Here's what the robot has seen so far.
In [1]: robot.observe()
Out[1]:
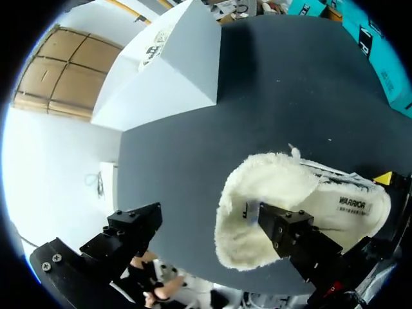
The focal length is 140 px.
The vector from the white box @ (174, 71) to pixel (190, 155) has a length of 148mm.
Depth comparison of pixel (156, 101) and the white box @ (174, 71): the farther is pixel (156, 101).
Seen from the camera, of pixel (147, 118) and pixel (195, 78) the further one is pixel (147, 118).
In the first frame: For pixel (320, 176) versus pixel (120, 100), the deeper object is pixel (120, 100).
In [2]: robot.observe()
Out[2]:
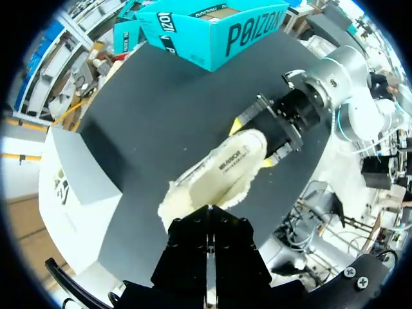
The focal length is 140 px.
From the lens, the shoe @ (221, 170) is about 256mm away.
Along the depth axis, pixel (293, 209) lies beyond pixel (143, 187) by 611mm.
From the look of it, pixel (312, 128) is 297mm from the camera.
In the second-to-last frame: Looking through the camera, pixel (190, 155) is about 248mm away.
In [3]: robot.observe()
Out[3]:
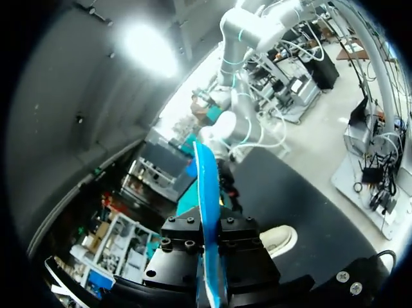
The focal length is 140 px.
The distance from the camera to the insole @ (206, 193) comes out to 86mm.
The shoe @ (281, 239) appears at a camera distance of 288mm.
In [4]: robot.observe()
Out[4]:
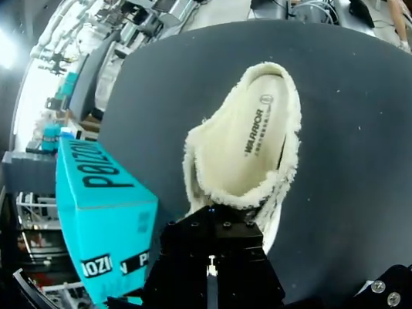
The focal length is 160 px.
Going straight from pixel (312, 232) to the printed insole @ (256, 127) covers 147mm.
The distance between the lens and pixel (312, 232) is 150mm.
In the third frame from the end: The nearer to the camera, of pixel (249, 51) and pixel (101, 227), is pixel (101, 227).
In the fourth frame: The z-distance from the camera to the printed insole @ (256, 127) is 172mm.
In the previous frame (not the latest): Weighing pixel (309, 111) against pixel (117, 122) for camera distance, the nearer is pixel (309, 111).
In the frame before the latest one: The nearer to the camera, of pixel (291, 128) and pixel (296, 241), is pixel (296, 241).
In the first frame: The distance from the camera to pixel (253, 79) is 206mm.
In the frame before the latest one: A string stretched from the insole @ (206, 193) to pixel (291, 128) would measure 2015mm.
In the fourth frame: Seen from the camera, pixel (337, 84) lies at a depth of 145mm.
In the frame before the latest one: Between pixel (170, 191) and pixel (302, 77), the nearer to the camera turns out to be pixel (302, 77).
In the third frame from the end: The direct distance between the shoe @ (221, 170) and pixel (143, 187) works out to 184mm.
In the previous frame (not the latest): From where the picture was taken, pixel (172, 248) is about 65mm away.
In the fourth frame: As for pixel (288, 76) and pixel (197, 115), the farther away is pixel (197, 115).
